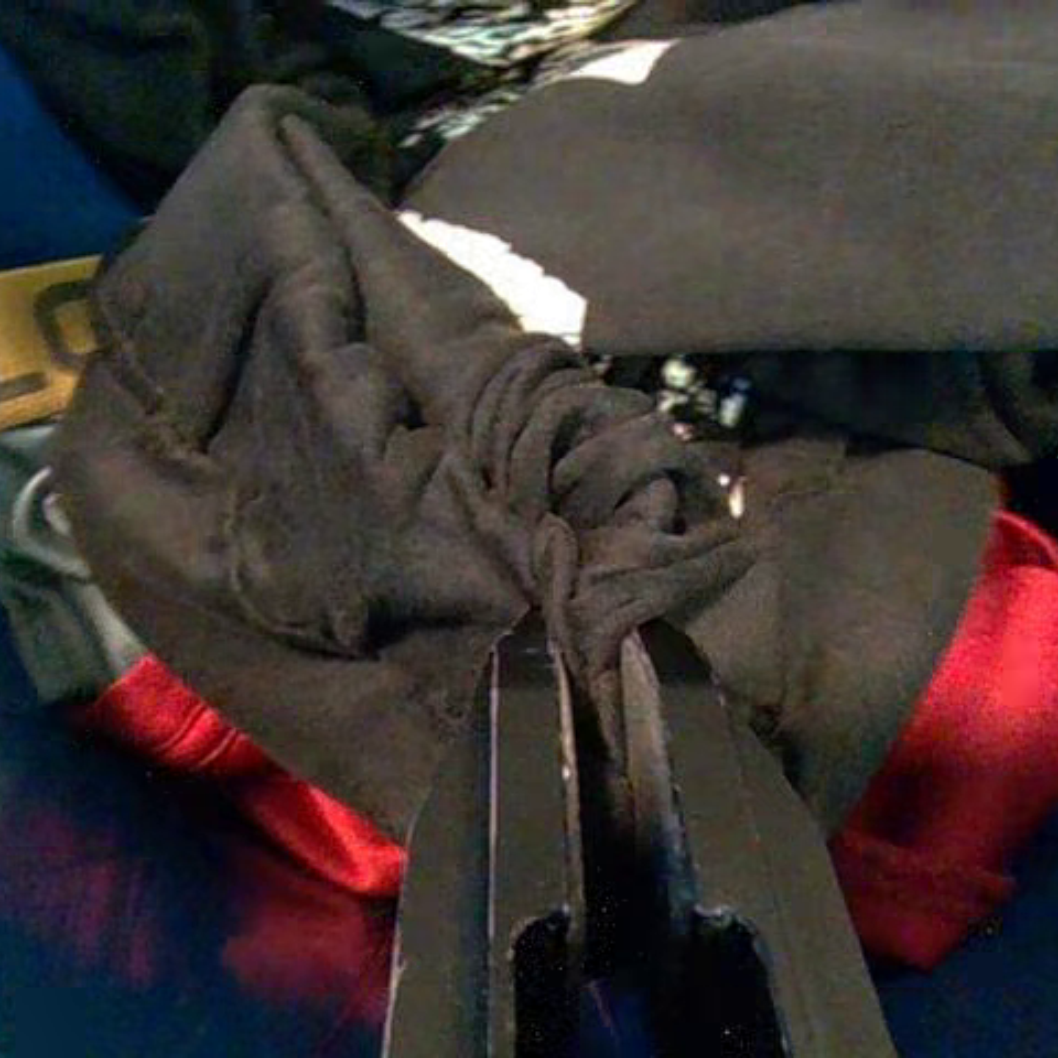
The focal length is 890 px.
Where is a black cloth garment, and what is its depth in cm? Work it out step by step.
Location: (325, 463)
Edges: (344, 799), (578, 354)
Apparent size = sqrt((578 - 344)^2 + (799 - 354)^2) = 503 px
True size ≈ 7.4 cm
Depth = focal length * true size / apparent size = 890 * 7.4 / 503 = 13.1 cm
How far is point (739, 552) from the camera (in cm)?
11.9
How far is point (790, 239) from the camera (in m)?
0.14
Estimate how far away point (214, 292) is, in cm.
15.7
